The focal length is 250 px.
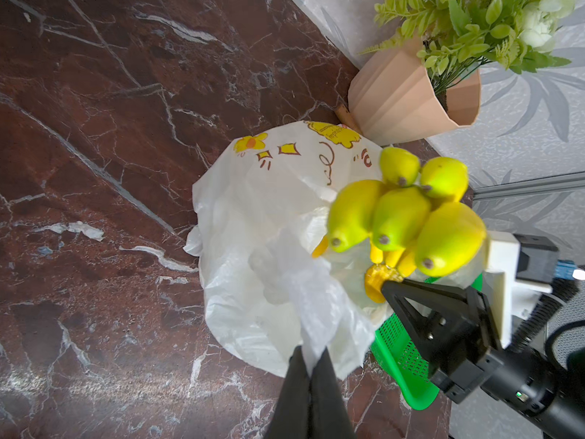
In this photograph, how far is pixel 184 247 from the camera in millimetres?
338

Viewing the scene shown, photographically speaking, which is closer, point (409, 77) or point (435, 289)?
point (435, 289)

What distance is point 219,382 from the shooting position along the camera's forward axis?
35.1cm

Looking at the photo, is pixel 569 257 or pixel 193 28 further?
pixel 569 257

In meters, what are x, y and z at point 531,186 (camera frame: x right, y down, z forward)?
(0.745, -0.097, 0.706)

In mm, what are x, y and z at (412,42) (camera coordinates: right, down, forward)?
(177, -244, 348)

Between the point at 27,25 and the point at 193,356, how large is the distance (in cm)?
39.2

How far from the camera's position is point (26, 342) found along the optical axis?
0.27 meters

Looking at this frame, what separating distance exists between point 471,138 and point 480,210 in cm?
30.1

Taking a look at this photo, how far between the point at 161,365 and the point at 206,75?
370 mm

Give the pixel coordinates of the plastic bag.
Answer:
(265,228)

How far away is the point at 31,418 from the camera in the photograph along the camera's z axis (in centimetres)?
26.3

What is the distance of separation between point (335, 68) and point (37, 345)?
1.906 feet

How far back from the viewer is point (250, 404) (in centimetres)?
37.1

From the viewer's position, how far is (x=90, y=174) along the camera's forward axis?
296 mm

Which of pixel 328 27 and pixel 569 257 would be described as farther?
pixel 569 257

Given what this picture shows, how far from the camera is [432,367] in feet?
0.74

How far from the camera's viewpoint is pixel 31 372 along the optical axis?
265mm
